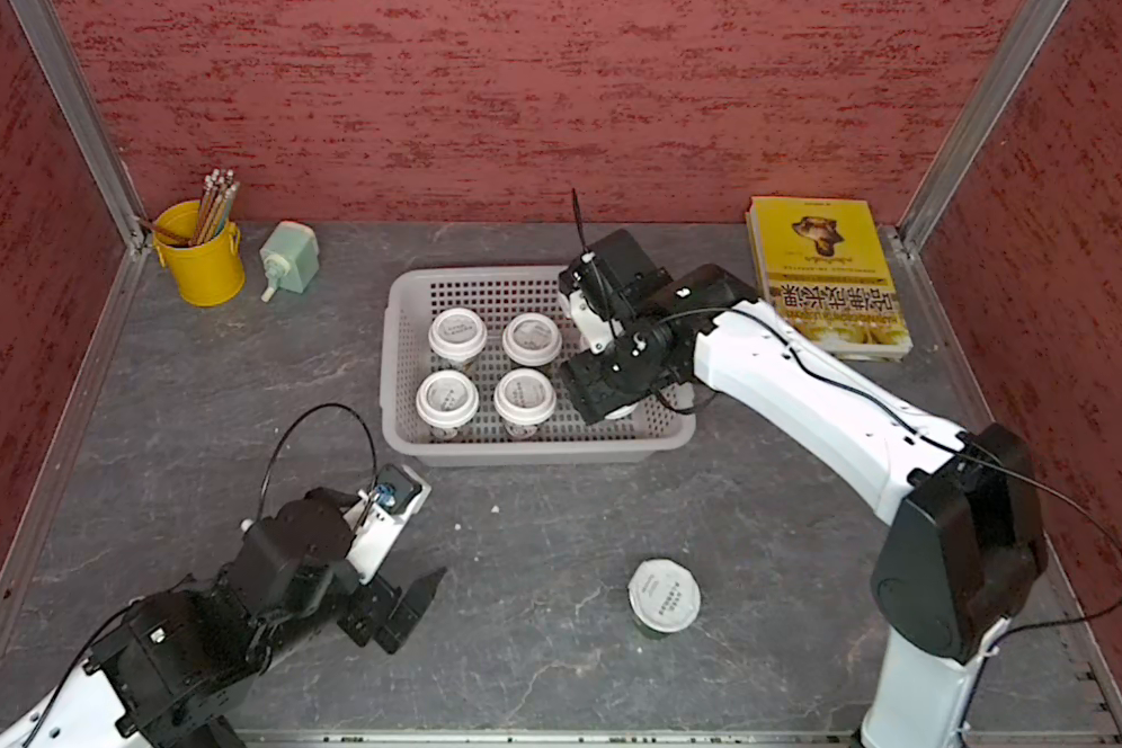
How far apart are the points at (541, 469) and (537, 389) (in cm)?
10.1
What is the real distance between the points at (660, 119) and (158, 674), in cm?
89.6
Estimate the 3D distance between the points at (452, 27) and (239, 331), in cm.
49.0
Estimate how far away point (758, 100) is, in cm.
109.9
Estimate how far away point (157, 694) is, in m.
0.50
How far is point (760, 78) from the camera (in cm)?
106.6
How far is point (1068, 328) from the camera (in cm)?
94.3
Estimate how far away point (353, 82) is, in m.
1.07
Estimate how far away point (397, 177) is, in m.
1.20
